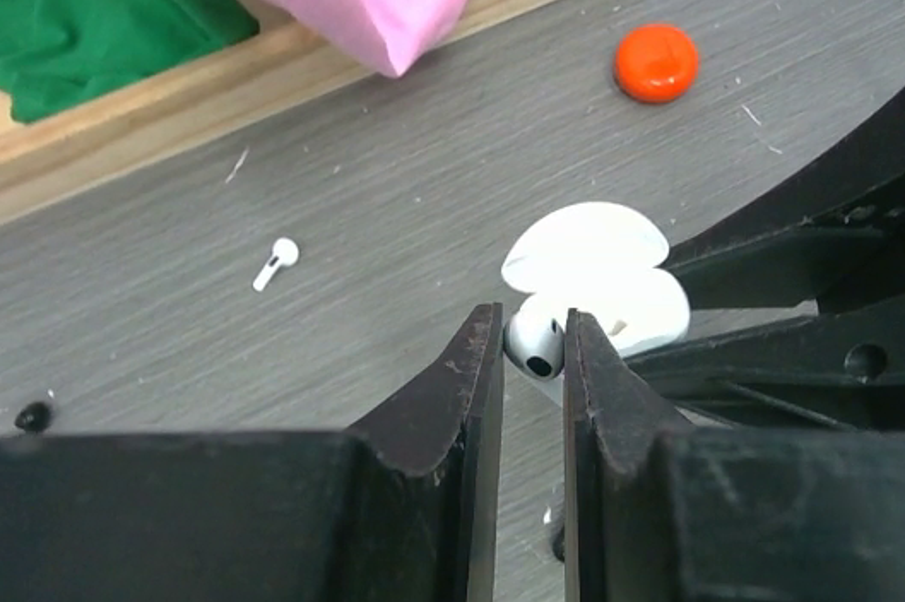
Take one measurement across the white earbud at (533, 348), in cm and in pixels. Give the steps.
True span: about 1.5 cm
Opposite edges: (533, 310), (533, 377)
Apparent span = 377 - 310 = 67 px
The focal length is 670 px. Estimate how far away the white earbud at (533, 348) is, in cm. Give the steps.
Depth = focal length * true span / apparent span = 670 * 1.5 / 67 = 15.0 cm
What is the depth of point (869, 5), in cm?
42.8
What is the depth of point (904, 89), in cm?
15.7
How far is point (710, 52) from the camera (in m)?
0.420
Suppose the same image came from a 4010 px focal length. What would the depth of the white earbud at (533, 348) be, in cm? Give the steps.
Depth = focal length * true span / apparent span = 4010 * 1.5 / 67 = 89.8 cm
